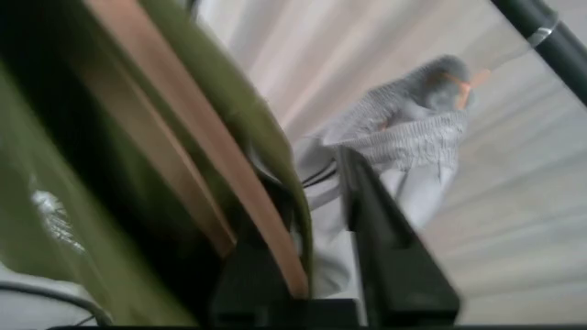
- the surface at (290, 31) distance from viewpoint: 990 millimetres
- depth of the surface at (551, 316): 973 millimetres
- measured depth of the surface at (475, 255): 1037 millimetres
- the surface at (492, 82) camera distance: 719 millimetres
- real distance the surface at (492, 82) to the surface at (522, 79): 60 millimetres
